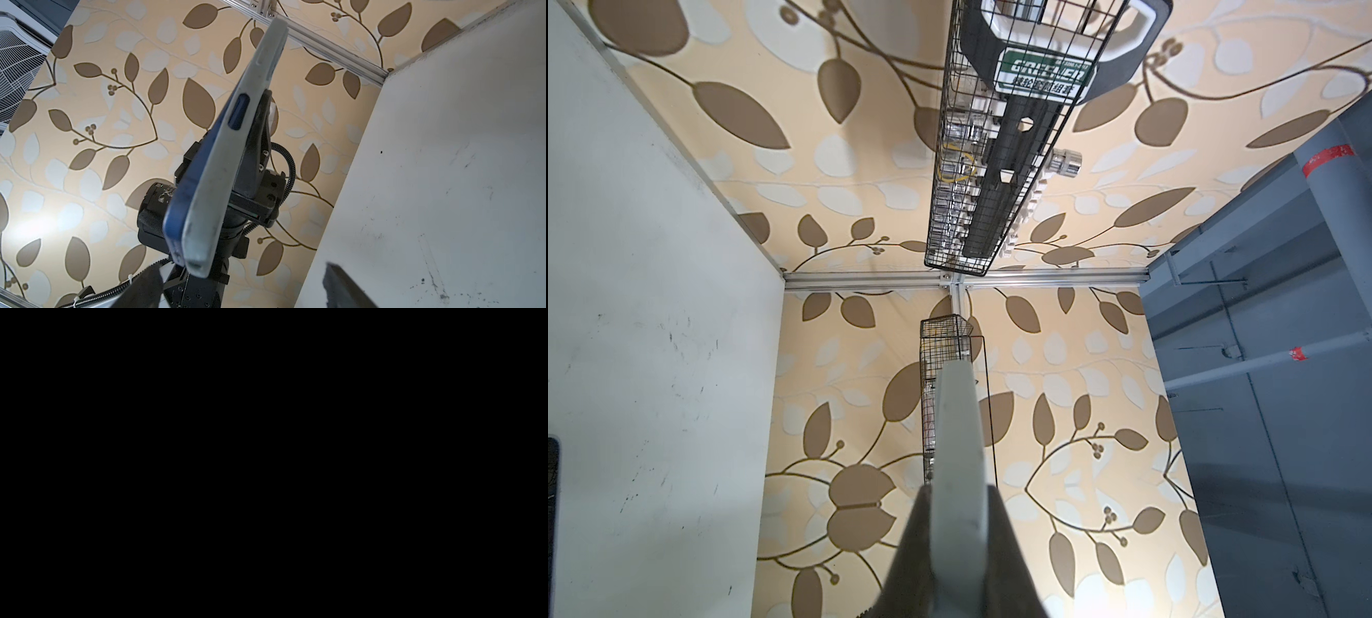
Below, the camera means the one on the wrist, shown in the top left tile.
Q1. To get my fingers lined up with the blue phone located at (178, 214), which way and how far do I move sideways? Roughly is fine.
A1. left: 0.02 m

